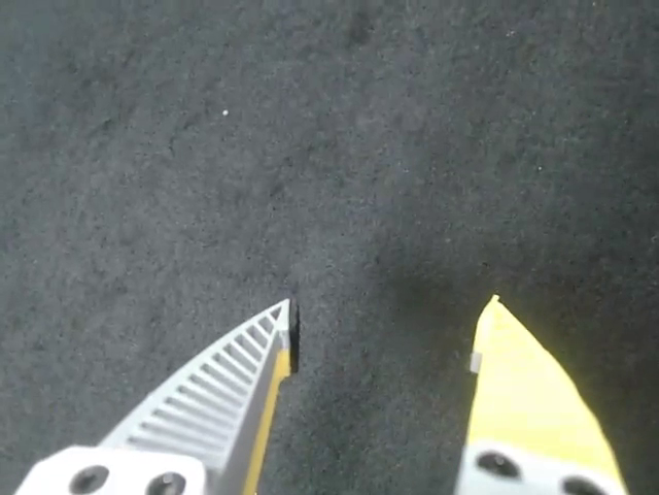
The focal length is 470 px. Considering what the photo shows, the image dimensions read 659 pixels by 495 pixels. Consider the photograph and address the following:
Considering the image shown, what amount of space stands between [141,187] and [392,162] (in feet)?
0.313

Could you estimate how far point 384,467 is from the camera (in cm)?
17.7

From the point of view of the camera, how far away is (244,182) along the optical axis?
0.175 metres

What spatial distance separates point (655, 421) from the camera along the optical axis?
167 mm

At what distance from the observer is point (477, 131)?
6.52 inches

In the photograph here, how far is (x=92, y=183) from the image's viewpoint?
0.181 meters

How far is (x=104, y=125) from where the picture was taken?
0.179 m

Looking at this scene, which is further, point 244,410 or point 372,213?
point 372,213

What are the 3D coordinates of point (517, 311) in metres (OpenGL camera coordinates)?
(0.071, -0.025, -0.169)

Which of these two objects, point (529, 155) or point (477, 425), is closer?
point (477, 425)

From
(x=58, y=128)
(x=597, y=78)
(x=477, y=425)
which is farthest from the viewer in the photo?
(x=58, y=128)

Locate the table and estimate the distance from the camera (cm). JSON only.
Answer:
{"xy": [309, 125], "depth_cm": 17.1}

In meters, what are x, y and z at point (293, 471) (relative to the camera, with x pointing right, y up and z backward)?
(-0.009, -0.088, -0.180)

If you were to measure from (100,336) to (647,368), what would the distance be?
0.667 feet

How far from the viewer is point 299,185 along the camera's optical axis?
0.173m

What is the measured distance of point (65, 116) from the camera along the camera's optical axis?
18.0 cm

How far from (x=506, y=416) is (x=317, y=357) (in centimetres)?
9.7

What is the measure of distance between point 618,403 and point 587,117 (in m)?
0.102
